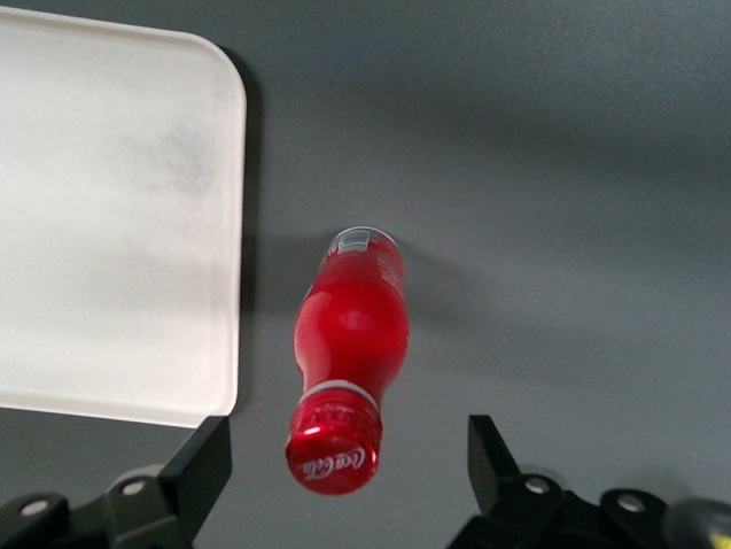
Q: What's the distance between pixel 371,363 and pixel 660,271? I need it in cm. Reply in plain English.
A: A straight line from pixel 371,363 to pixel 660,271 would be 24.6 cm long.
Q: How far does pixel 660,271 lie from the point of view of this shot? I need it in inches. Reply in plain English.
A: Relative to the camera, pixel 660,271 sits at a depth of 11.7 in.
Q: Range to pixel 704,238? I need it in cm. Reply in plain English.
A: From the lens, pixel 704,238 is about 28.9 cm away.
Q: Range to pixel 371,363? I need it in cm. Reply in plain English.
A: Pixel 371,363 is at a depth of 15.7 cm.
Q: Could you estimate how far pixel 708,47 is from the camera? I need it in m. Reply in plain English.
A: Seen from the camera, pixel 708,47 lies at a depth of 0.252 m.
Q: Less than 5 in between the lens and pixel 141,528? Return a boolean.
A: True
